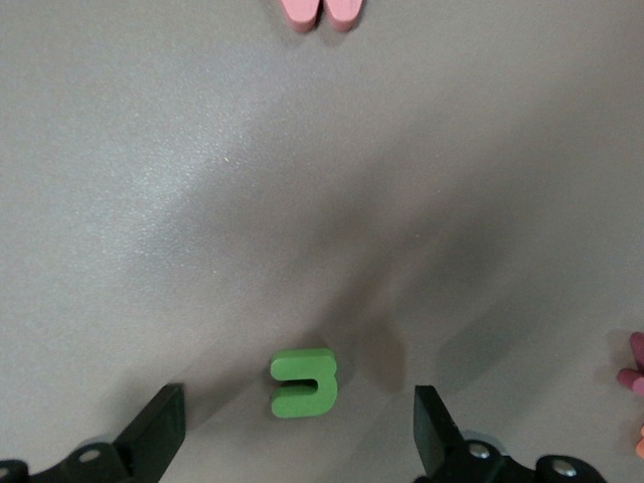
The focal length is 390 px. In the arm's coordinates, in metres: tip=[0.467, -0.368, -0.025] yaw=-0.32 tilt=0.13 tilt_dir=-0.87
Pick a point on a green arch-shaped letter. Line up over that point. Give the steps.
Green arch-shaped letter: at (303, 382)
Where the gripper would land: (300, 393)
Gap right in the picture ≈ 0.000 m
Gap up in the picture ≈ 0.013 m
Picture right, in the arm's axes = (cos(yaw), sin(yaw)) = (cos(-0.32), sin(-0.32)) = (0.949, -0.315)
Picture up, in the arm's axes = (-sin(yaw), cos(yaw)) = (0.315, 0.949)
Move = gap right × picture right + gap up × picture up = 0.000 × (0.949, -0.315) + 0.013 × (0.315, 0.949) = (0.004, 0.012) m
Goal = tip + move = (0.467, -0.368) + (0.004, 0.012) = (0.471, -0.356) m
Distance to move = √(0.004² + 0.012²) = 0.013 m
Lined up already (within 0.02 m)? 0.013 < 0.02, so yes
